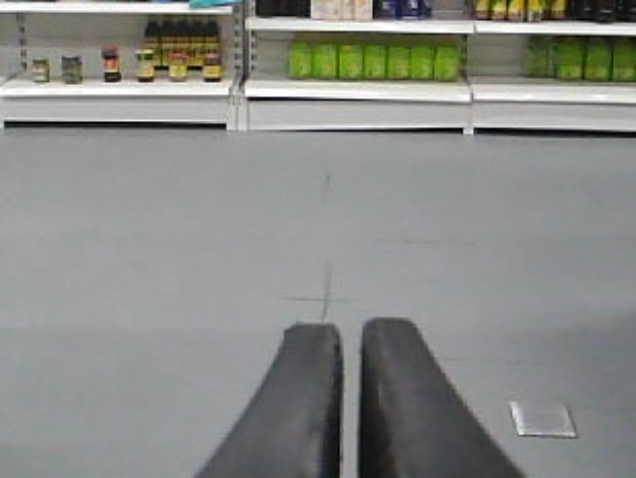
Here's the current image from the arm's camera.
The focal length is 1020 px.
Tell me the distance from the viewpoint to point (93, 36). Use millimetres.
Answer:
4145 mm
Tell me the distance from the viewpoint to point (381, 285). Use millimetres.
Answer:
2579 mm
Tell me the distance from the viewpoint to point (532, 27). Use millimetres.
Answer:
3830 mm
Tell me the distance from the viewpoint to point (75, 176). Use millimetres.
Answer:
3398 mm
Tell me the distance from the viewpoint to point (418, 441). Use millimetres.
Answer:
90 mm
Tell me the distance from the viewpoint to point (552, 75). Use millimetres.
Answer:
4078 mm
